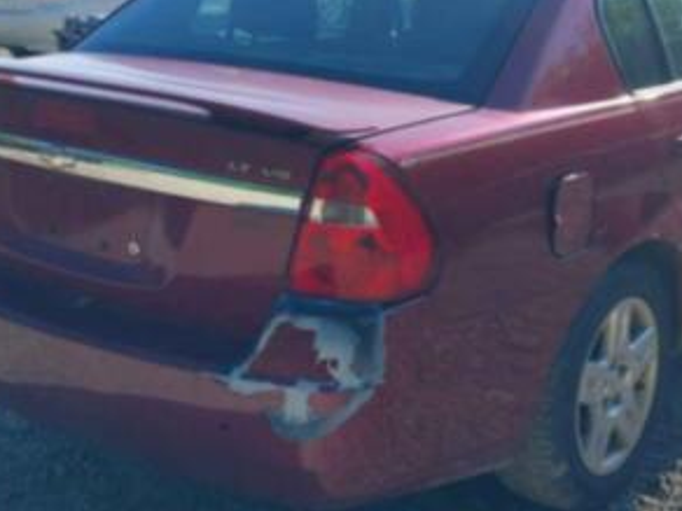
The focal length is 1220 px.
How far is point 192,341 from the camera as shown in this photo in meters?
2.86

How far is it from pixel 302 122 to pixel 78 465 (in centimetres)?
164

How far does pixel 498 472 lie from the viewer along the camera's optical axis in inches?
134

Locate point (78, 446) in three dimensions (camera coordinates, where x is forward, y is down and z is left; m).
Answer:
(3.98, 0.62, 0.85)

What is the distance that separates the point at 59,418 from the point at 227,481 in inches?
21.6

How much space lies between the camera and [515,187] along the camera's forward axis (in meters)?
2.99

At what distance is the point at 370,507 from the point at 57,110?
147 cm

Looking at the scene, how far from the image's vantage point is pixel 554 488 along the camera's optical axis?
3.38m

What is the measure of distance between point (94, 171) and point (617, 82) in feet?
4.84

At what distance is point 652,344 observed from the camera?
146 inches

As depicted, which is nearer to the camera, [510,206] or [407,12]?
[510,206]

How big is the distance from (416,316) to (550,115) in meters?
0.72

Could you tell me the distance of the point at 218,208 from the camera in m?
2.81

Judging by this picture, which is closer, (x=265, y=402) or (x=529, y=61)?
(x=265, y=402)

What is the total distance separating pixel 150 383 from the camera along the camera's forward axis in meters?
2.83

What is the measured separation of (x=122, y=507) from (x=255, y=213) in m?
1.29

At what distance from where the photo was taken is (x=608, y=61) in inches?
135

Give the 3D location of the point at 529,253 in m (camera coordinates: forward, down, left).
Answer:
(3.05, -0.01, -0.47)

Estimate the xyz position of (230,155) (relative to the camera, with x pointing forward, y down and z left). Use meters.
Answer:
(2.80, -0.23, 0.25)

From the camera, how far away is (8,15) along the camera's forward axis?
9.73 metres
